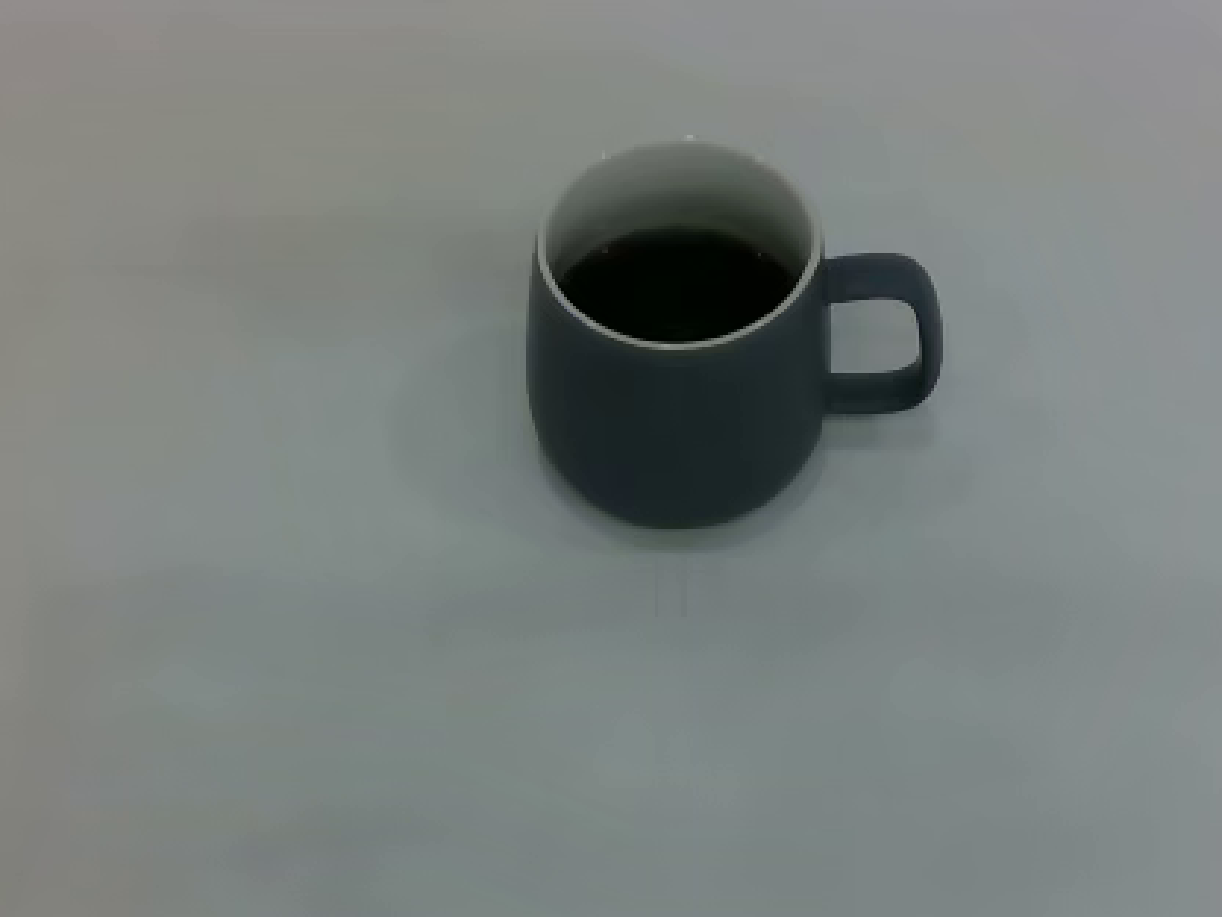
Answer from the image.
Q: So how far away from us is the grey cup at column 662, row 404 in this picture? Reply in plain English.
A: 51 cm from the camera.
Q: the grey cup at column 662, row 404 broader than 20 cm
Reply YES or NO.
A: NO
